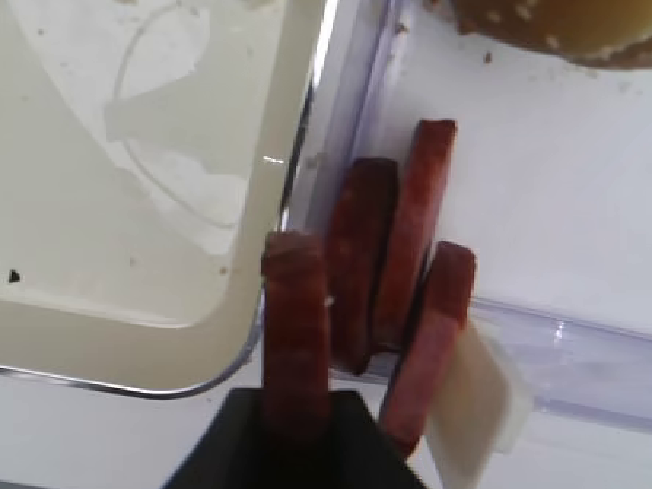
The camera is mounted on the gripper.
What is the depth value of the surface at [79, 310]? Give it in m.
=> 0.221
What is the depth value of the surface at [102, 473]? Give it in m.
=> 0.247
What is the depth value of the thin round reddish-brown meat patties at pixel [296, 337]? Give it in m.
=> 0.102
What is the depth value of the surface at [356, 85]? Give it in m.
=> 0.205
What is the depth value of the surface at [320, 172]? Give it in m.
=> 0.214
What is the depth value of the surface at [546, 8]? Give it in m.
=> 0.126
